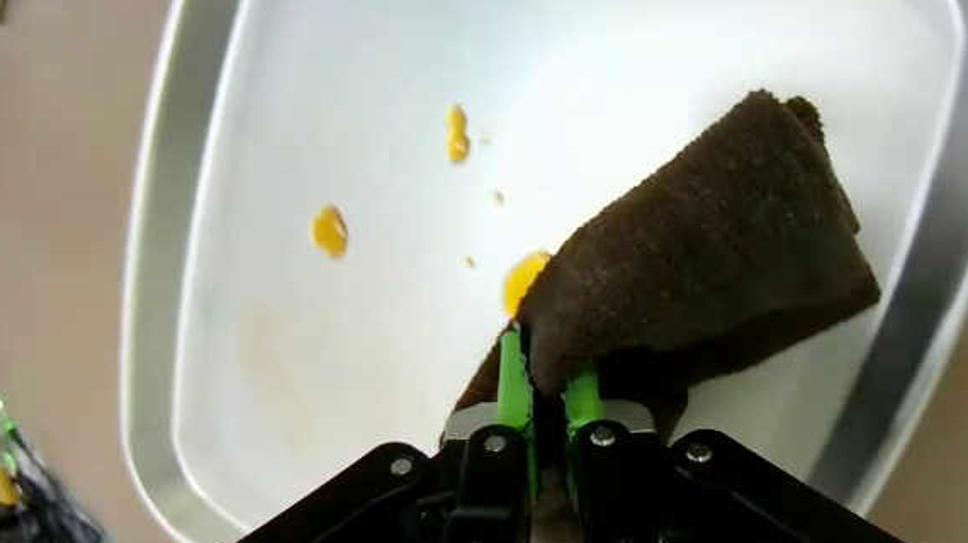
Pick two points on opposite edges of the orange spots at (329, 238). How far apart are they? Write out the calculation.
Actual size ≈ 2.0 cm
Edges: (329, 206), (329, 257)
Apparent size = 257 − 206 = 51 px
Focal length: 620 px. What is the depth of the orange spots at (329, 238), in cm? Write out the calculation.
Distance from the camera = focal length × actual size / apparent size = 620 × 2.0 / 51 = 24.3 cm
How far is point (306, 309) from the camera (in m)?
0.24
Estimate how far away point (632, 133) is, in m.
0.19
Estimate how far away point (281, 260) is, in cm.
24.0
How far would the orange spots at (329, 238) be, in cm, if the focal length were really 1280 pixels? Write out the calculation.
Distance from the camera = focal length × actual size / apparent size = 1280 × 2.0 / 51 = 50.2 cm
